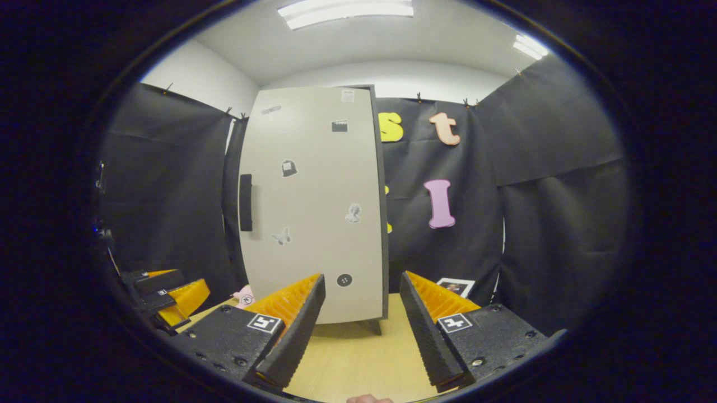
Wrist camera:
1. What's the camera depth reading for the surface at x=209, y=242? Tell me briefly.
I'd say 25.7 in.
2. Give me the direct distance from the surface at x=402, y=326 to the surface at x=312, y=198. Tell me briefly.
About 24.3 in, straight-line.
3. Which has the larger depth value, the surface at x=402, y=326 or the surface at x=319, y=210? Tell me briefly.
That would be the surface at x=402, y=326.
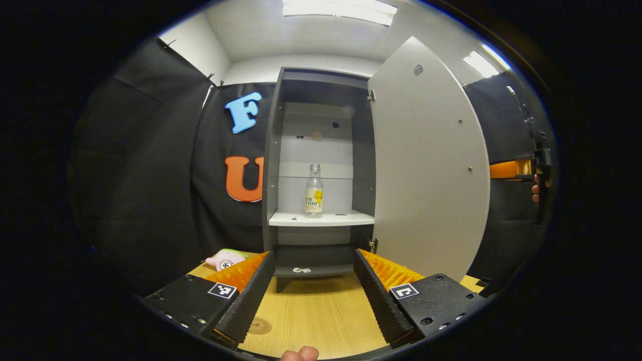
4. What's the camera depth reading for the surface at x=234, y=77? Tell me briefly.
I'd say 36.7 in.
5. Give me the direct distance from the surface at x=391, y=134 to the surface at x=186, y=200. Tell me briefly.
About 42.0 in, straight-line.
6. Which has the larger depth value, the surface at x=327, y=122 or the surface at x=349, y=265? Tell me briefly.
That would be the surface at x=327, y=122.
